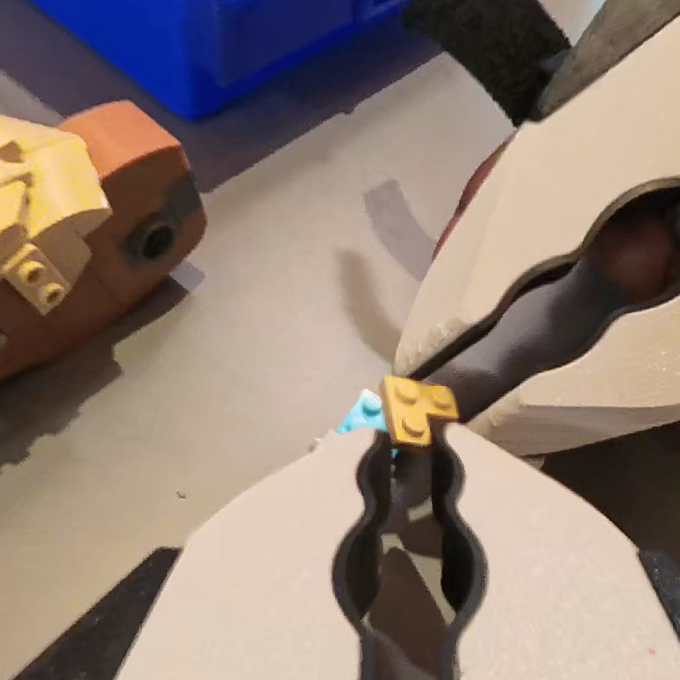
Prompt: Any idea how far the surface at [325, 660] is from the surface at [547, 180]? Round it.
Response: About 10cm.

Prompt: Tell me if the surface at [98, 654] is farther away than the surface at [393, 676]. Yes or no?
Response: No.

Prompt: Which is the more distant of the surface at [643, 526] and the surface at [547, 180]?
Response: The surface at [643, 526].

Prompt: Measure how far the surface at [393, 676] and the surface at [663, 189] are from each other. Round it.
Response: About 12cm.

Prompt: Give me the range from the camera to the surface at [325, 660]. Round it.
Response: About 7cm.

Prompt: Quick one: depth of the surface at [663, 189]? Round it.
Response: About 14cm.

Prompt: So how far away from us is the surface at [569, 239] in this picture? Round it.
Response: About 14cm.

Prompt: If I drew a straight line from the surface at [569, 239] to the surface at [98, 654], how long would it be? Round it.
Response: About 11cm.

